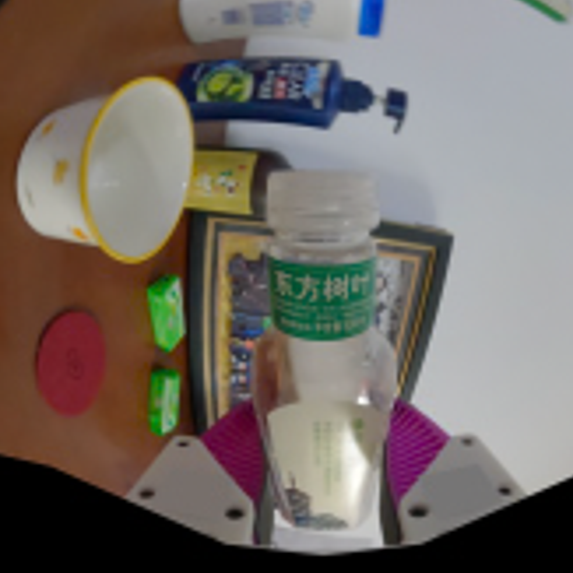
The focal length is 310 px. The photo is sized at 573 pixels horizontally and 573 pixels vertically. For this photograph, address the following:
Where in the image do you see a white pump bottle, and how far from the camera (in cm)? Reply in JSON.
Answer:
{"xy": [282, 19], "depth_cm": 20.3}

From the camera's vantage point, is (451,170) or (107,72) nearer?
(107,72)

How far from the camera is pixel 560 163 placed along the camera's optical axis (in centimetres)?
32.9

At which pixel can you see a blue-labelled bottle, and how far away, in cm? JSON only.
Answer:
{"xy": [297, 96], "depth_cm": 23.9}

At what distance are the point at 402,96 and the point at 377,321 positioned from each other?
0.981 feet

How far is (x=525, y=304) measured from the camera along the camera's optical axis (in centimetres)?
41.5

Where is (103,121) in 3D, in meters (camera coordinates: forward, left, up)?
(0.101, 0.084, 0.070)

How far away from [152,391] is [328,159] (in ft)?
1.263

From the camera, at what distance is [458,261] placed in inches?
16.54

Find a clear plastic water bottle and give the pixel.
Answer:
(321, 325)

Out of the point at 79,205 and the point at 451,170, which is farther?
the point at 451,170

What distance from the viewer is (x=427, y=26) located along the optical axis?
313 mm

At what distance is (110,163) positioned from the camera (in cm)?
12.2

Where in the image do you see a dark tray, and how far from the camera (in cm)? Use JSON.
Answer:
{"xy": [423, 300], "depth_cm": 39.0}

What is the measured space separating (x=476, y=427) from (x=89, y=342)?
0.673m

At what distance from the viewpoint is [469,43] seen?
12.07 inches

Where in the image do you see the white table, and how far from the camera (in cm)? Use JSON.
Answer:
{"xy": [546, 166], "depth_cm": 34.0}

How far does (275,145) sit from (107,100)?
0.343 meters

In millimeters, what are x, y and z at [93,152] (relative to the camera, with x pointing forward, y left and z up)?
(101, 84, 54)

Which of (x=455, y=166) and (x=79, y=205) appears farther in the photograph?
(x=455, y=166)

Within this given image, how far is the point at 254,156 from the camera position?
277mm

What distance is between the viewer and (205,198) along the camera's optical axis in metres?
0.291

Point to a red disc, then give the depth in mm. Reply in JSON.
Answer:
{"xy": [75, 360], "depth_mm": 197}
